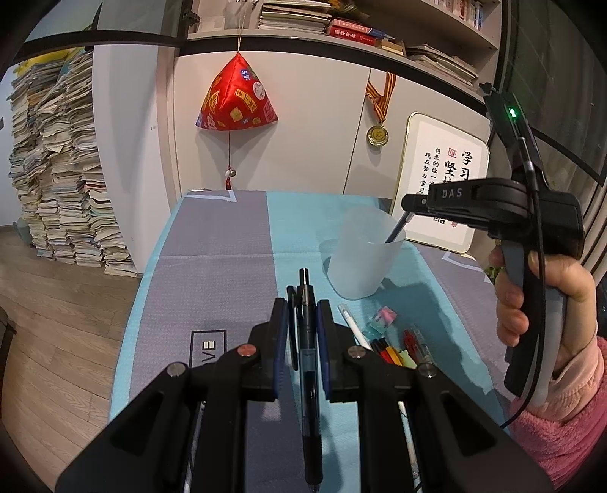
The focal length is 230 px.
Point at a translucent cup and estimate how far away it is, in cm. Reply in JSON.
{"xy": [360, 262], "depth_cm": 24.4}
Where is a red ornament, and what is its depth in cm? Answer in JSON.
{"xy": [237, 99], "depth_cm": 37.9}
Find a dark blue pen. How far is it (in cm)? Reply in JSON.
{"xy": [306, 341], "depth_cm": 11.4}
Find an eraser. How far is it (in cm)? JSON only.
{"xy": [384, 314], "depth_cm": 25.9}
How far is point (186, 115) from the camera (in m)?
0.492
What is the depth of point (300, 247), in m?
0.345
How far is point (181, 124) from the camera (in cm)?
50.6
